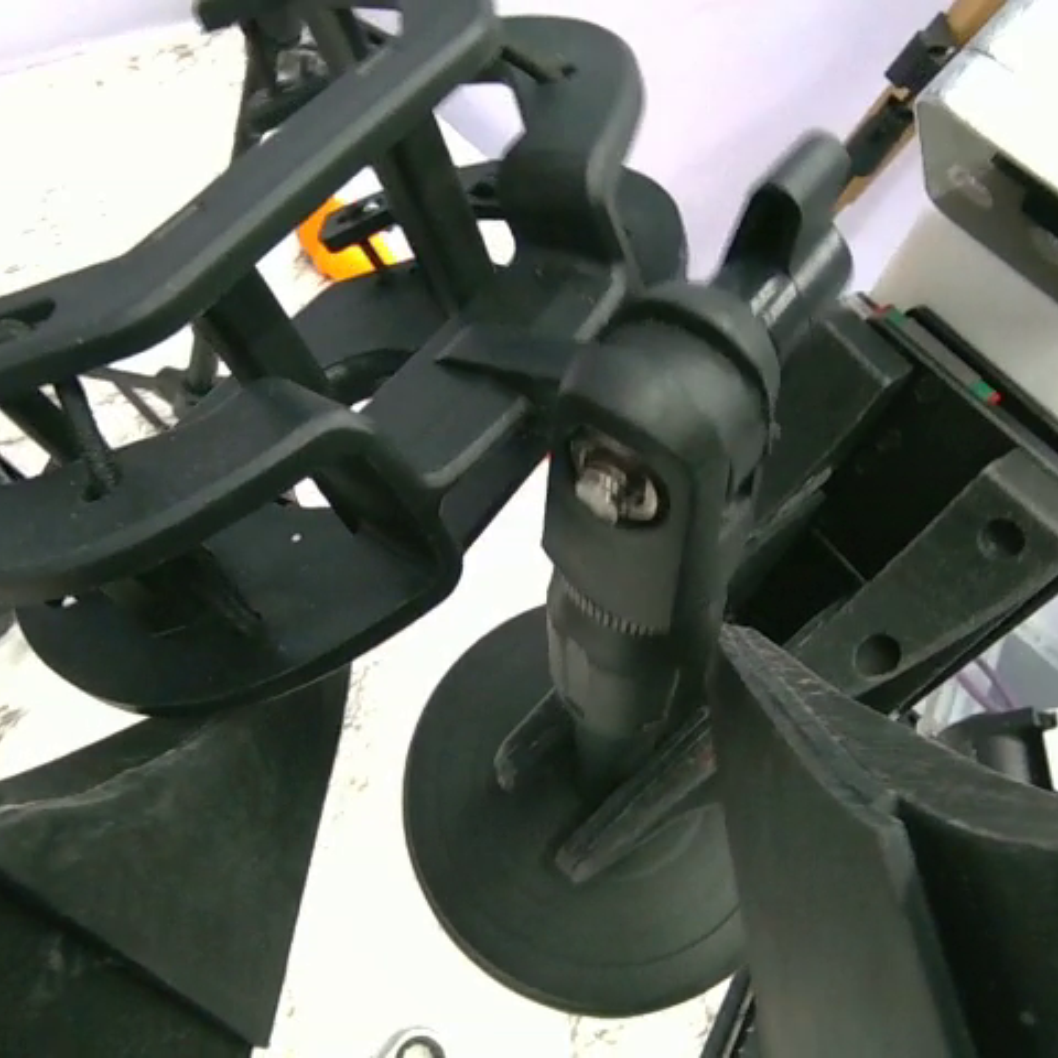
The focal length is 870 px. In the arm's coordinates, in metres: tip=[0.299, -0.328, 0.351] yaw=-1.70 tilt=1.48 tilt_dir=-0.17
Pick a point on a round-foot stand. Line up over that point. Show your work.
Round-foot stand: at (624, 942)
Spot straight below the gripper: (247, 943)
Offset right in the image ~ 0.057 m
Offset up in the image ~ -0.033 m
Image right, in the arm's axes = (cos(yaw), sin(yaw)) = (cos(-1.70), sin(-1.70)) = (-0.129, -0.992)
Image up, in the arm's axes = (-sin(yaw), cos(yaw)) = (0.992, -0.129)
Move = offset right * image right + offset up * image up = 0.057 * (-0.129, -0.992) + (-0.033) * (0.992, -0.129) = (-0.040, -0.052) m
Target = tip + move = (0.299, -0.328) + (-0.040, -0.052) = (0.259, -0.380) m
Distance to move = sqrt((-0.040)**2 + (-0.052)**2) = 0.066 m
Lined up before moving (within 0.02 m)? 0.066 >= 0.02, so no
